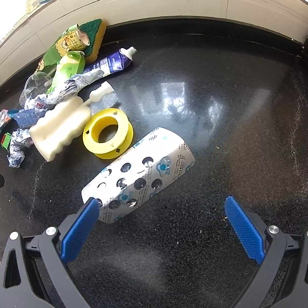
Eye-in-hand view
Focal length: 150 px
(1) Which is nearer in depth, the white sponge @ (61, 131) or the empty white pill blister pack @ (136, 176)?
Solution: The empty white pill blister pack.
(2) How far away from the viewer does the surface at (239, 159) sit?
Solution: ~15.1 cm.
(3) In this picture, how far from the camera is the surface at (192, 173)?
Solution: ~15.4 cm.
(4) Depth of the surface at (288, 148) from the viewer?
Solution: ~14.3 cm.
(5) How much distance separates the camera from the surface at (109, 175)?
Solution: ~14.7 cm.
